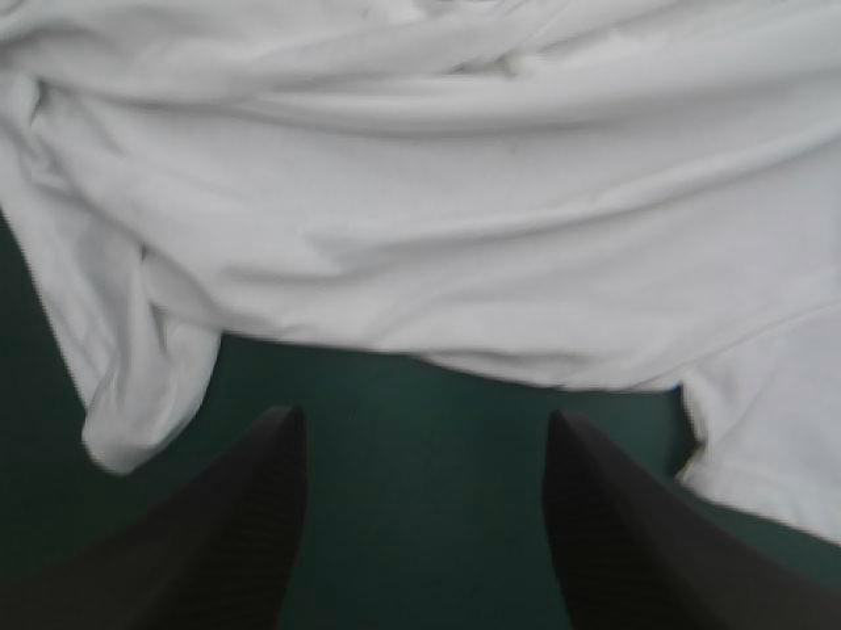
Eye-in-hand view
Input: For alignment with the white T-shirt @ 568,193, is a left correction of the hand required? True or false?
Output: false
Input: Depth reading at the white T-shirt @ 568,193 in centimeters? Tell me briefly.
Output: 33.2 centimeters, roughly.
